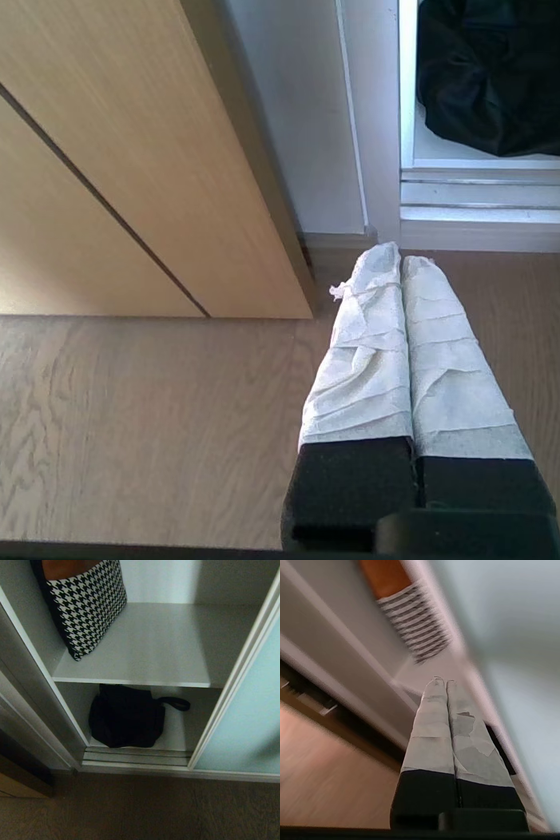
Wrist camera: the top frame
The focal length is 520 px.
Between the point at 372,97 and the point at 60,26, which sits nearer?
the point at 60,26

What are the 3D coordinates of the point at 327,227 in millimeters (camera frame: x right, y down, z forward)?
(70, -76, 741)

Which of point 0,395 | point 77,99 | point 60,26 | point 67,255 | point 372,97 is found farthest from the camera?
point 0,395

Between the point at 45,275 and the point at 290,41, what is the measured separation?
433 millimetres

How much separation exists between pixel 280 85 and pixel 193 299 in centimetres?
33.9

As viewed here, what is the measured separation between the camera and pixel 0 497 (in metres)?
0.761

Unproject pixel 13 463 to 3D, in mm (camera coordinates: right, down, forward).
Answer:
(-372, 259, 779)

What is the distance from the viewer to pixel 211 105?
14.81 inches

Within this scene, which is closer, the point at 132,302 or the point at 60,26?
the point at 60,26

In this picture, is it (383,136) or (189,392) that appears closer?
(383,136)

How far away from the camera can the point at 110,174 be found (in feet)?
1.547

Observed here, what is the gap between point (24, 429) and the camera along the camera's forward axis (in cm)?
79.8

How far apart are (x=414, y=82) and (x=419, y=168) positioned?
0.154 metres

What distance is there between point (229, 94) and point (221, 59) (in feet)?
0.082

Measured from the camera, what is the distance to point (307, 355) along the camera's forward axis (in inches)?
29.91

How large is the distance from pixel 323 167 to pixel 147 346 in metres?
0.398

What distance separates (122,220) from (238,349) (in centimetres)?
30.5

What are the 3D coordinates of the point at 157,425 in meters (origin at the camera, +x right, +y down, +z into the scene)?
(-0.172, 0.206, 0.760)

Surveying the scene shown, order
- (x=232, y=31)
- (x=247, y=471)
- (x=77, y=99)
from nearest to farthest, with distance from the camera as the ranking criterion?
(x=77, y=99)
(x=232, y=31)
(x=247, y=471)

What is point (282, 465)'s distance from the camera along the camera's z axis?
2.287 ft

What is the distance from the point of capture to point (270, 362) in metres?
0.767

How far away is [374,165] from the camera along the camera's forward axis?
62.1 centimetres

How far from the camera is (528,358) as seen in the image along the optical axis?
69.0 cm
